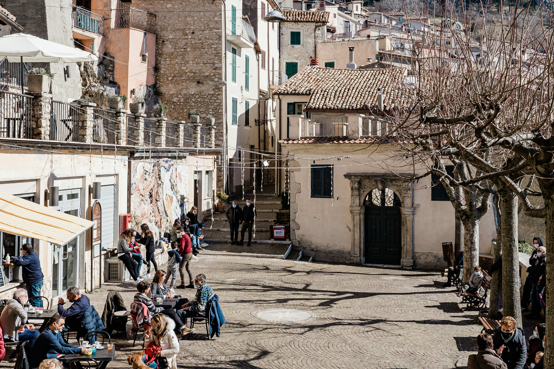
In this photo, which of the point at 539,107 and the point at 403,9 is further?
the point at 403,9

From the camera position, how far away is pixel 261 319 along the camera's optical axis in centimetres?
1554

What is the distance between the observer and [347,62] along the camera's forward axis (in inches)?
2013

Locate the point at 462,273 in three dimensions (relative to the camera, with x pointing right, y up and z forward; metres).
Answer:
(5.37, -2.59, 20.94)

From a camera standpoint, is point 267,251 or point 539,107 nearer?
point 539,107

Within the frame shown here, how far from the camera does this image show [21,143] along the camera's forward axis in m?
14.1

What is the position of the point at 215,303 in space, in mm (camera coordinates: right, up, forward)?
(-1178, -2289, 13429)

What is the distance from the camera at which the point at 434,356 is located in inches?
499

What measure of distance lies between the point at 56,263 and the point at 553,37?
11905mm

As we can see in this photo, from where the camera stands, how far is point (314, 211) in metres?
29.1

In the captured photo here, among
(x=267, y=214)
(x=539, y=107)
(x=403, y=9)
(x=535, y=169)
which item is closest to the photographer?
(x=535, y=169)

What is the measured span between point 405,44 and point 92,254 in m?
51.8

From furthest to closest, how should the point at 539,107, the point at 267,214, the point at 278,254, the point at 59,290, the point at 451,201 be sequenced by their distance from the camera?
the point at 267,214 → the point at 278,254 → the point at 451,201 → the point at 59,290 → the point at 539,107

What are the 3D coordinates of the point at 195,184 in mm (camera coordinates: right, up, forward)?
(-3525, 4, 30185)

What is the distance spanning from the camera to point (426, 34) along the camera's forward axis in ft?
47.7

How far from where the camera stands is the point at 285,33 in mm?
50703

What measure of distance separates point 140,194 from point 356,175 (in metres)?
9.52

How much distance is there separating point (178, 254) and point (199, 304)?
513cm

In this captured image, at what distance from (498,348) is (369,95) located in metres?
22.9

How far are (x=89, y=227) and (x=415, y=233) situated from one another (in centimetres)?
1789

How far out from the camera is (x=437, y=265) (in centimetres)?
2742

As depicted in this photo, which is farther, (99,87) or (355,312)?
(99,87)

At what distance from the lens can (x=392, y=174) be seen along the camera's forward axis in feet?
90.8
